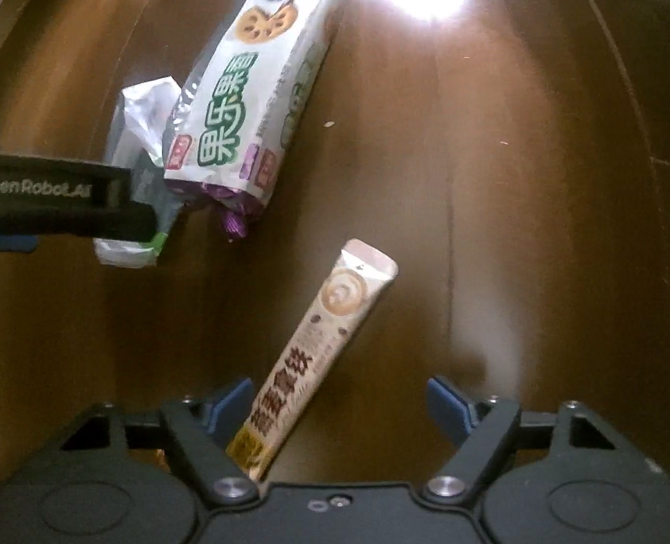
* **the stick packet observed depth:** 17 centimetres
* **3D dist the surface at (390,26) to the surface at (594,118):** 14 centimetres
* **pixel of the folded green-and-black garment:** folded green-and-black garment not visible
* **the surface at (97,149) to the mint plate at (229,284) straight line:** no mint plate in this image
